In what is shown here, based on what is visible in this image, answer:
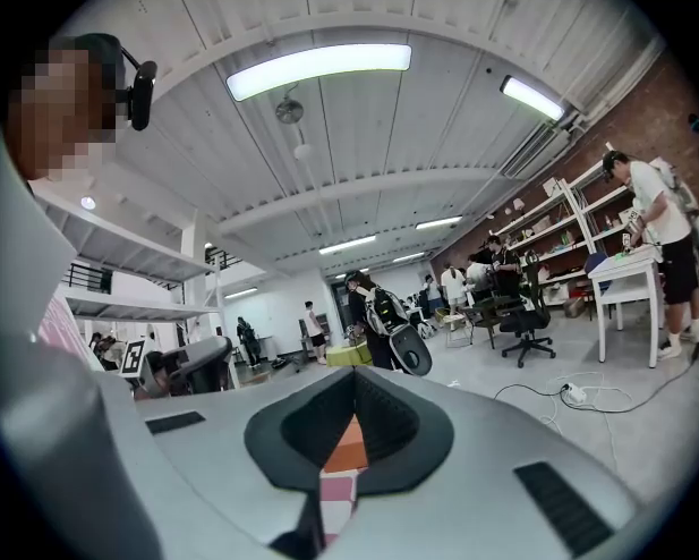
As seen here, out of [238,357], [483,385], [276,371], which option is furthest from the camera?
[238,357]

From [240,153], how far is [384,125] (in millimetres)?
1614

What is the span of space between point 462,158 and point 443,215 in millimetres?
2174

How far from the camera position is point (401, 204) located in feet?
10.85

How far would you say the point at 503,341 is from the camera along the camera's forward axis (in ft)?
6.52

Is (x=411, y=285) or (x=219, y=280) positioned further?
(x=411, y=285)

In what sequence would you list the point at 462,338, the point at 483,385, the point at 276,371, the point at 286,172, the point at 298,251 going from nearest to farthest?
the point at 483,385, the point at 286,172, the point at 462,338, the point at 276,371, the point at 298,251

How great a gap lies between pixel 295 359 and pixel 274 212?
143.44 inches

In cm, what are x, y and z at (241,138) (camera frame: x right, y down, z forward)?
(-109.2, -141.3, 126.3)

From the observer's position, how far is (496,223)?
3.23 meters

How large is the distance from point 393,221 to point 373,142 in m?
2.41

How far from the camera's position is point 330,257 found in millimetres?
5036

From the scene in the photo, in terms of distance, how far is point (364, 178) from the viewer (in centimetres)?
233.2

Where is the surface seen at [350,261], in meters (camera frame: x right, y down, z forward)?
(0.035, -0.602, 5.454)

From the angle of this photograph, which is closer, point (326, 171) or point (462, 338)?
point (326, 171)

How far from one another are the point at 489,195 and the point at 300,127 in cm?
427.9

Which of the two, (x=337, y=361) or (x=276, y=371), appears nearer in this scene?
(x=337, y=361)

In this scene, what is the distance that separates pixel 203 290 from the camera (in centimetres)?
177.6

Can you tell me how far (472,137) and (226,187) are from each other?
3.48m

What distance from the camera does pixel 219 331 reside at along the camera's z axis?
155.65 inches

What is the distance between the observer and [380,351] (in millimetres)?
1524

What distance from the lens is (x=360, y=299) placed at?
1.64m

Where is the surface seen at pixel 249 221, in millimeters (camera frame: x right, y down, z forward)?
(-1521, -886, 2331)
